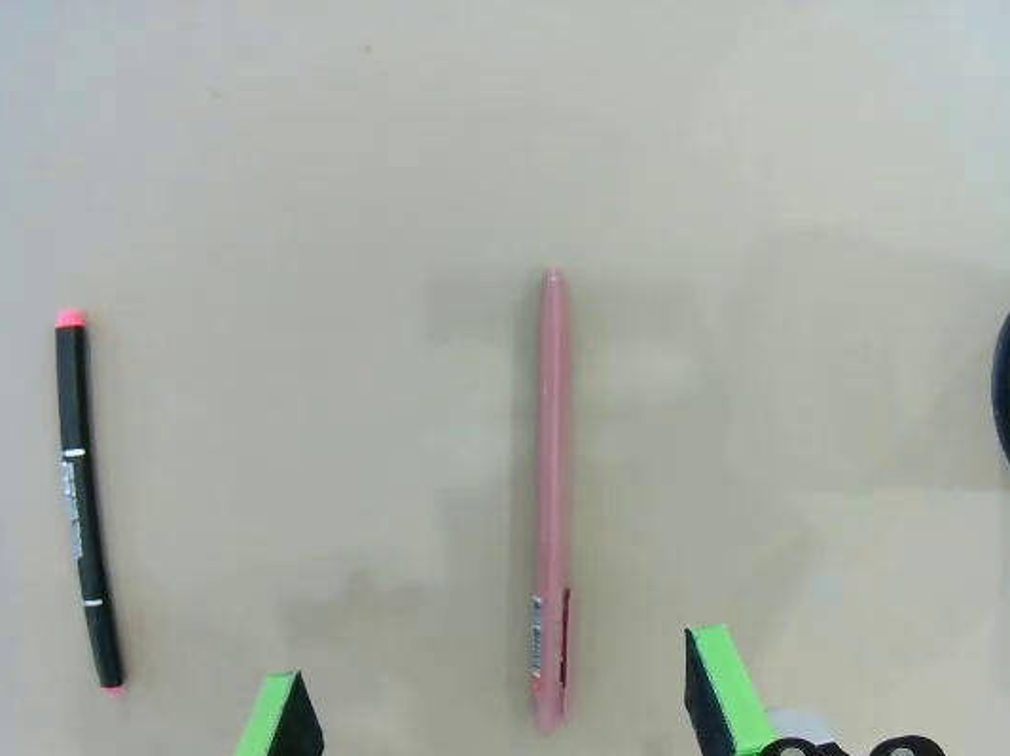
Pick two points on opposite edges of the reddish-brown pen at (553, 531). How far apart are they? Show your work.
Actual span ≈ 14.3 cm
Edge pixels: (549, 728), (560, 273)
Apparent span = √((560 − 549)² + (728 − 273)²) = 455 px
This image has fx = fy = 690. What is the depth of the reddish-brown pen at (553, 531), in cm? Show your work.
Depth = focal length × actual span ÷ apparent span = 690 × 14.3 ÷ 455 = 21.7 cm
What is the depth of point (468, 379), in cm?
20.6
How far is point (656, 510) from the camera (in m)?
0.21
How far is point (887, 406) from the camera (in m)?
0.20
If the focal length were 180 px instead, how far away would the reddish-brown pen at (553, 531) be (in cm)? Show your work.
Depth = focal length × actual span ÷ apparent span = 180 × 14.3 ÷ 455 = 5.7 cm
